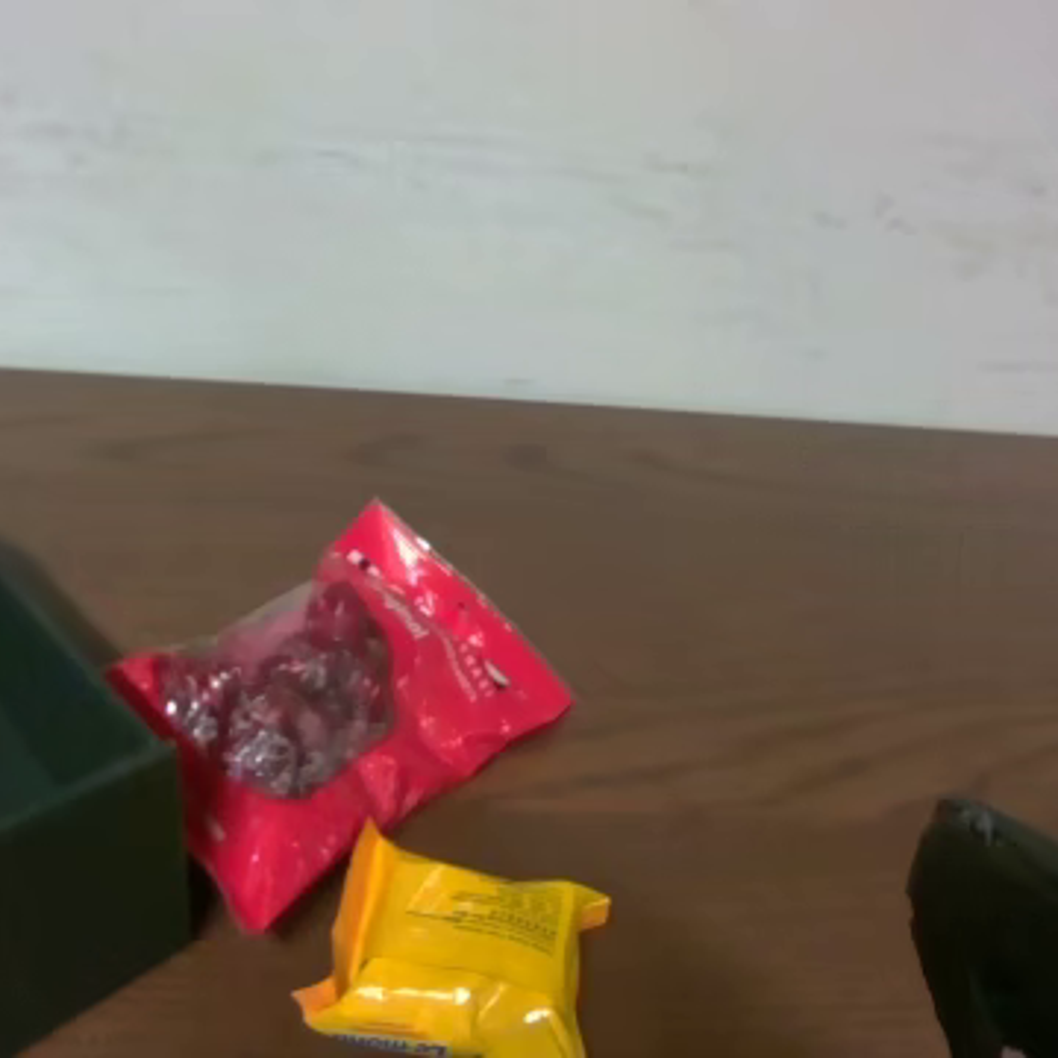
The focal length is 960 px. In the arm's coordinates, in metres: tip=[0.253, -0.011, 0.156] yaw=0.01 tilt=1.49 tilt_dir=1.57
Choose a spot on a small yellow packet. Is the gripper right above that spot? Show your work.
Small yellow packet: at (448, 985)
Going straight down, the gripper lands: below the image
Offset right in the image ≈ 0.009 m
Offset up in the image ≈ 0.088 m
Image right, in the arm's axes = (cos(yaw), sin(yaw)) = (cos(0.01), sin(0.01)) = (1.000, 0.010)
Image up, in the arm's axes = (-sin(yaw), cos(yaw)) = (-0.010, 1.000)
Move = offset right × image right + offset up × image up = 0.009 × (1.000, 0.010) + 0.088 × (-0.010, 1.000) = (0.008, 0.088) m
Goal = tip + move = (0.253, -0.011) + (0.008, 0.088) = (0.261, 0.077) m
Length of the move = √(0.008² + 0.088²) = 0.088 m
Lined up (within 0.02 m)? 0.088 ≥ 0.02, so no
